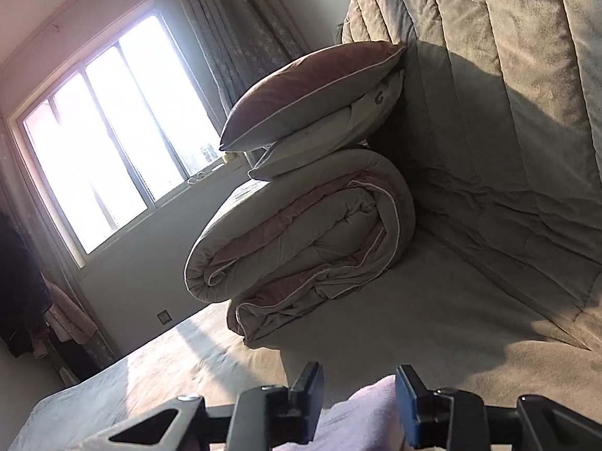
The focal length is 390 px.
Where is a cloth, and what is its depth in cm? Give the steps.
Position in the image: (289, 244)
Edge pixels: (268, 181), (328, 298)
Size in the image = √((328 - 268)² + (298 - 181)²) = 131 px
True size ≈ 26.4 cm
Depth = focal length × true size / size in the image = 390 × 26.4 / 131 = 78.6 cm
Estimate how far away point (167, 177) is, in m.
2.258
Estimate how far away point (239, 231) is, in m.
0.761
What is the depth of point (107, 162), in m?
2.130
